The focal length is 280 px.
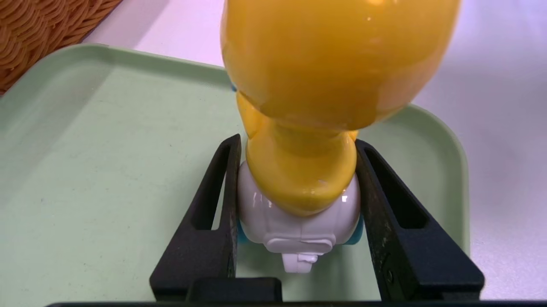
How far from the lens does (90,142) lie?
0.544 ft

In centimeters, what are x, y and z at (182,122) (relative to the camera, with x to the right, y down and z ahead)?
(-5.6, -2.0, 16.9)

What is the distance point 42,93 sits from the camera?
0.602 ft

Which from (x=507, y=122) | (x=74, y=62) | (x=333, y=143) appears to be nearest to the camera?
(x=333, y=143)

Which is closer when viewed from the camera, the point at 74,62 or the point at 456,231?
the point at 456,231

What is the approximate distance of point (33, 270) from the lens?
13.1 cm

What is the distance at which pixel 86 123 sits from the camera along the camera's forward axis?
173mm

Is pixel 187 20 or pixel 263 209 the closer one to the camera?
pixel 263 209

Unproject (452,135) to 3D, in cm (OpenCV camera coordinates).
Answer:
(9.4, -1.0, 14.3)

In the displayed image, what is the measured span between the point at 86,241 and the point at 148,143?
61 millimetres

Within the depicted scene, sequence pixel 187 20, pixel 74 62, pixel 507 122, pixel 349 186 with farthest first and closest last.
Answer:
1. pixel 187 20
2. pixel 74 62
3. pixel 507 122
4. pixel 349 186

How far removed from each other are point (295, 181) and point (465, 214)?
0.305ft

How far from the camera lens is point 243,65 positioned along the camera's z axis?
6.1cm

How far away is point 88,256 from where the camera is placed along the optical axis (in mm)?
133

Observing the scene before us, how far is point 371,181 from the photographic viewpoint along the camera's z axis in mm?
104

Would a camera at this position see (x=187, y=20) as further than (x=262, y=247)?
Yes

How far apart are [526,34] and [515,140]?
0.316 ft

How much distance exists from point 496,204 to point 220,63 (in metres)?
0.185

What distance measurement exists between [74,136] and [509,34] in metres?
0.302

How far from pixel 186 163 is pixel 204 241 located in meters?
0.083

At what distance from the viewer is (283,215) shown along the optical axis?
10.4 cm

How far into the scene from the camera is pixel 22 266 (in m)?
0.132

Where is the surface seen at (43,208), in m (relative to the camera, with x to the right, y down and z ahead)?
(-0.123, 0.029, 0.146)
